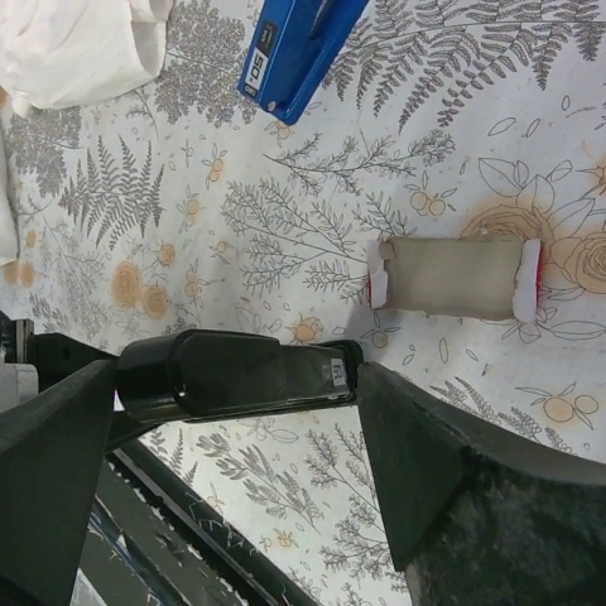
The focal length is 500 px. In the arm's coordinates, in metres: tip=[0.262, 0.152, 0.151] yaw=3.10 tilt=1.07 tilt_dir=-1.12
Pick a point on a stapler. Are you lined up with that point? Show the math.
Stapler: at (299, 37)
Spot straight below the gripper: (419, 345)
Offset right in the image ≈ -0.052 m
Offset up in the image ≈ 0.169 m
Image right, in the arm's axes = (cos(yaw), sin(yaw)) = (cos(3.10), sin(3.10)) = (-0.999, 0.042)
Image up, in the arm's axes = (-sin(yaw), cos(yaw)) = (-0.042, -0.999)
Move = offset right * image right + offset up * image up = -0.052 * (-0.999, 0.042) + 0.169 * (-0.042, -0.999) = (0.045, -0.171) m
New position = tip + move = (0.262, 0.152) + (0.045, -0.171) = (0.307, -0.019) m
Distance to move = sqrt(0.045^2 + (-0.171)^2) = 0.177 m
Lined up (within 0.02 m)? 0.177 >= 0.02, so no
